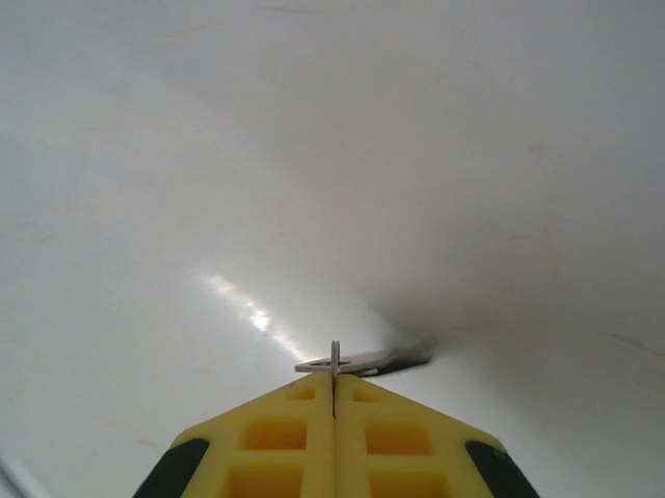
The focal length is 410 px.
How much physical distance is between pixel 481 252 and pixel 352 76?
7.8 cm

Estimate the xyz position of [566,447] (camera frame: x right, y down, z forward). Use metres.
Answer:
(0.076, 0.064, 0.129)

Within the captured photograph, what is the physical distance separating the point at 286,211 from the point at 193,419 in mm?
97

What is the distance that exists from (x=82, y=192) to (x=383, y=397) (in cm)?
17.6

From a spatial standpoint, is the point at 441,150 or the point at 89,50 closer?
the point at 441,150

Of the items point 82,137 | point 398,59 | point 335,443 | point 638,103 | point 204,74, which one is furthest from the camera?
point 82,137

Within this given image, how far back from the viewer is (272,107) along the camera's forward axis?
15.8 cm

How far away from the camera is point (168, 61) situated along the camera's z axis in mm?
173

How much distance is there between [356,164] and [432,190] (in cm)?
2.9

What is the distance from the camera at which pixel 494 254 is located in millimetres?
135

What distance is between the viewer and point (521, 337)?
0.435ft

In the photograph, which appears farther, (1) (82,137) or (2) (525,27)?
(1) (82,137)

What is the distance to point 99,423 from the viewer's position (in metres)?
0.188

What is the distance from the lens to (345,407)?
0.246 ft

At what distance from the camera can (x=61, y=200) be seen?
0.193 m

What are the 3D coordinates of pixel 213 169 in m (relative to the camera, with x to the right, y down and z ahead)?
(-0.048, -0.033, 0.167)

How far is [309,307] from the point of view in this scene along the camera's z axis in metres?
0.155

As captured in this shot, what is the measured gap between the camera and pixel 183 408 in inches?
6.83

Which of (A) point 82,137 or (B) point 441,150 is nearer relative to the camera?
(B) point 441,150

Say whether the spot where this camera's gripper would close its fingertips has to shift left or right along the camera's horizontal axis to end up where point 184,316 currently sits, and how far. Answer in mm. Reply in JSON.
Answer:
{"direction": "left", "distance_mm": 63}

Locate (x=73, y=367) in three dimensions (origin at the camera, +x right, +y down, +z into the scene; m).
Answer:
(-0.122, 0.057, 0.193)

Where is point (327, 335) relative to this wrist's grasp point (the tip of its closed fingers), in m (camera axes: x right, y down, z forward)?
(-0.002, -0.001, 0.059)

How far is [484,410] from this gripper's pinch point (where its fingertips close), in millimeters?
69

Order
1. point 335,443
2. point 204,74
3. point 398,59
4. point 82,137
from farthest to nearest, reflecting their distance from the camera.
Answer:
point 82,137 → point 204,74 → point 398,59 → point 335,443

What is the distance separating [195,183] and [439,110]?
100mm

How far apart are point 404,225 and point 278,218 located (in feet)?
0.159

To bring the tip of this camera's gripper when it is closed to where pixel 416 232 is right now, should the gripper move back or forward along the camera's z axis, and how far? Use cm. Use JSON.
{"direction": "forward", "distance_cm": 4.9}
